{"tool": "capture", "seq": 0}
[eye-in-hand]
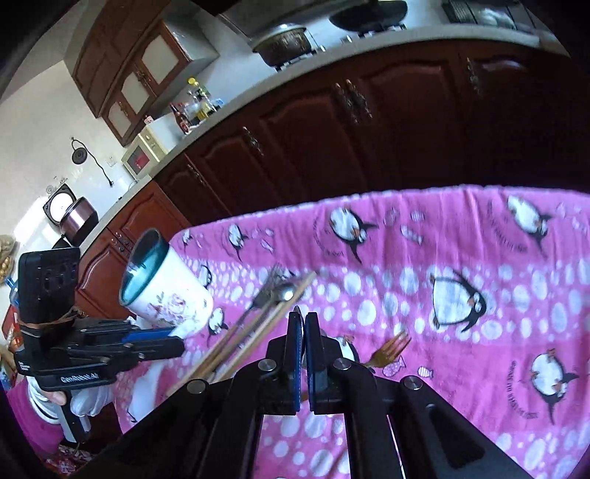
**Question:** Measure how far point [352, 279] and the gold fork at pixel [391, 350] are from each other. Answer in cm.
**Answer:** 8.6 cm.

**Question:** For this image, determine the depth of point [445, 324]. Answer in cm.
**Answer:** 15.4 cm.

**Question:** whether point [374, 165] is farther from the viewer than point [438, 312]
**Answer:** Yes.

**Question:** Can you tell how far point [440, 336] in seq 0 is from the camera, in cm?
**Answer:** 15.1 cm.

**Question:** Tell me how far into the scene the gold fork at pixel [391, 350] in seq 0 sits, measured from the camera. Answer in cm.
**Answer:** 16.8 cm.

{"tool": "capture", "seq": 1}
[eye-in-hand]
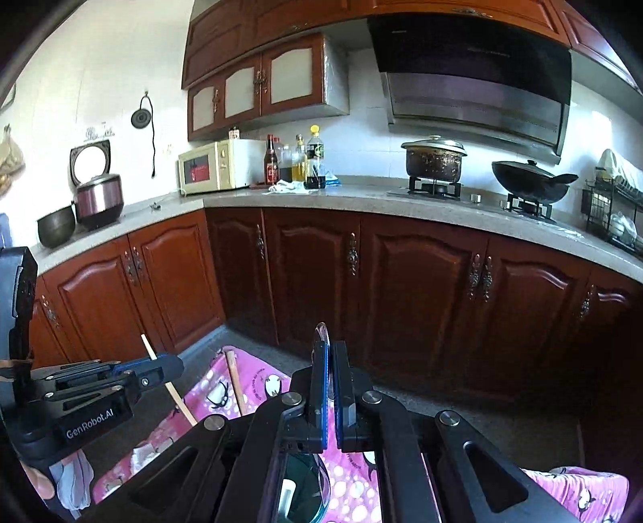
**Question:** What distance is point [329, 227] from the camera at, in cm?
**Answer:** 81.1 cm.

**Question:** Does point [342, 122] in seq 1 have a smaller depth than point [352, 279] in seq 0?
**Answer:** No.

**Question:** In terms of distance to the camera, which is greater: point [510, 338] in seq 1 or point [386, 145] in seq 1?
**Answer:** Point [386, 145] in seq 1.

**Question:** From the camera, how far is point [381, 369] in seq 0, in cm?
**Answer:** 16.1 cm.

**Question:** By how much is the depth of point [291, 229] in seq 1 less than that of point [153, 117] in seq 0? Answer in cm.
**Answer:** 35.7 cm.

